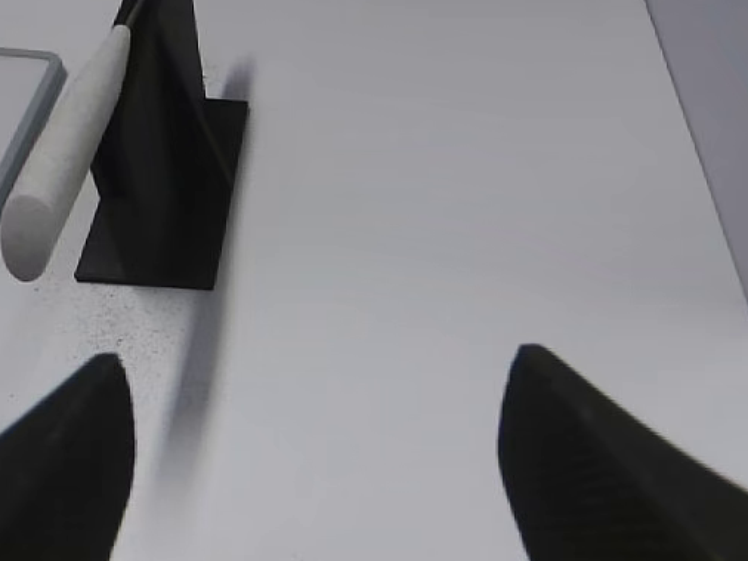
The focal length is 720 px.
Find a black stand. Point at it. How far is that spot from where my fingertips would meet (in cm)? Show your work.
Where the fingertips would meet: at (322, 411), depth: about 12.1 cm
Black stand: at (164, 168), depth: about 38.8 cm
Ahead = object depth - fingertip depth = 38.8 - 12.1 = 26.7 cm
Right of the fingertips: about -8.7 cm
Down from the fingertips: about -7.4 cm
Straight-line distance = sqrt(ahead^2 + right^2 + down^2) = sqrt(26.7^2 + (-8.7)^2 + (-7.4)^2) = 29.0 cm
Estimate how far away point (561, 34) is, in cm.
54.6
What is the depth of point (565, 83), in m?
0.513
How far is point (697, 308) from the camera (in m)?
0.404
